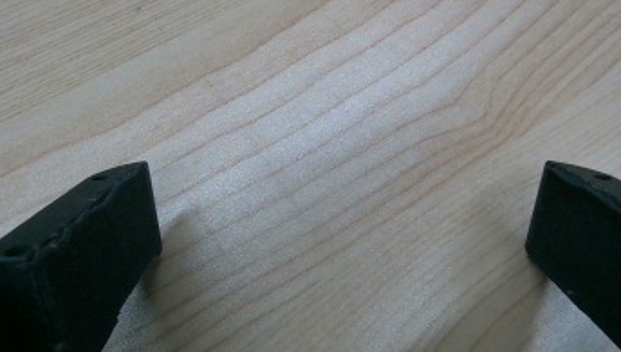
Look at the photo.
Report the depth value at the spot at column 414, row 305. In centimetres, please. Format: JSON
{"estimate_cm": 9.3}
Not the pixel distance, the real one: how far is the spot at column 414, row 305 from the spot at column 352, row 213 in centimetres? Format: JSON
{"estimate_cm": 2.7}
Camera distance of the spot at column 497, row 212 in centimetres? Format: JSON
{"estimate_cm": 10.3}
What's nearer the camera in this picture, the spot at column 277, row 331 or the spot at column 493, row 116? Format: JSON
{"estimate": "spot at column 277, row 331"}
